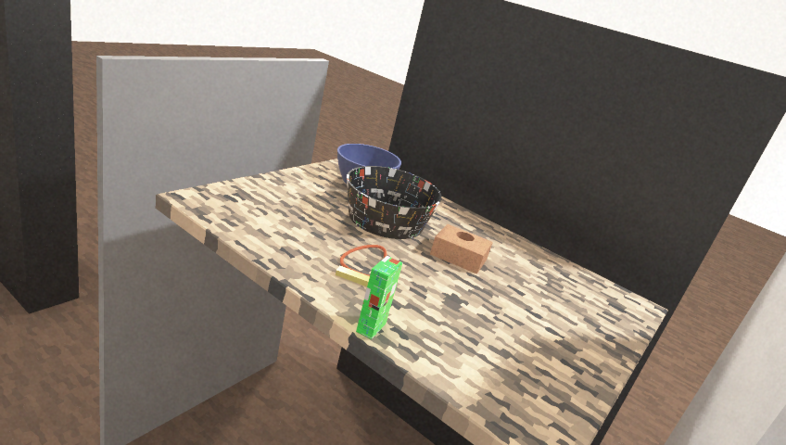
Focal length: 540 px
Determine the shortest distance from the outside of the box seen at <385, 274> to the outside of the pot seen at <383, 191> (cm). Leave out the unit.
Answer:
22.7
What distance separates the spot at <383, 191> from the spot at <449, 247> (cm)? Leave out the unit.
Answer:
22.3
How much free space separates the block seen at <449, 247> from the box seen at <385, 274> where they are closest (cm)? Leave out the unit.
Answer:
23.7
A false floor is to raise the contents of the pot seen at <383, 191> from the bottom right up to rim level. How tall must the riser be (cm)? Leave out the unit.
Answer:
6.8
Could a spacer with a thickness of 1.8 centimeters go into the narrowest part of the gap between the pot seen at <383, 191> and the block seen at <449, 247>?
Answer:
yes
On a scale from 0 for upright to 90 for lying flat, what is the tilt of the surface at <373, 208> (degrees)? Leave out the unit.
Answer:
14
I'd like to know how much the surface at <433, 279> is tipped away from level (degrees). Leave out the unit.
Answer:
0
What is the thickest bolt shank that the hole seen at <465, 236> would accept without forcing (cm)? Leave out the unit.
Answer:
3.4
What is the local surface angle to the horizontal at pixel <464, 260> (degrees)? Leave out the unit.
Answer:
90
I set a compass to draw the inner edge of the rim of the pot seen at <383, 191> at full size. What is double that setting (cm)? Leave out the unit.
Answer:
17.5
